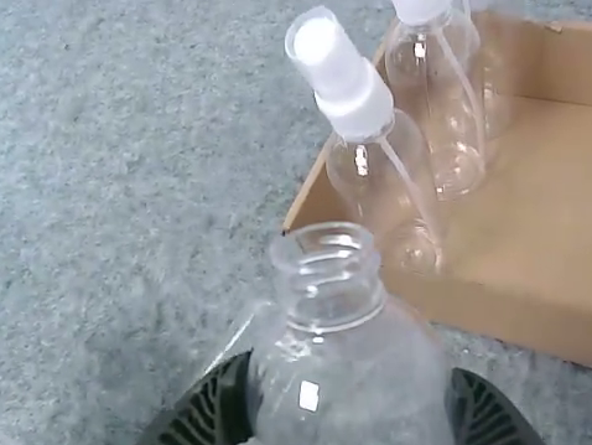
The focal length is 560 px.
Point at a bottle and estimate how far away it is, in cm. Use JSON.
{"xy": [348, 412], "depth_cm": 11.9}
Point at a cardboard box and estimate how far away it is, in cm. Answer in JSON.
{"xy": [555, 244], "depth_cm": 28.2}
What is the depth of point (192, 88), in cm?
42.0
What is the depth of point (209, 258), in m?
0.328
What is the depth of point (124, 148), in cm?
40.1
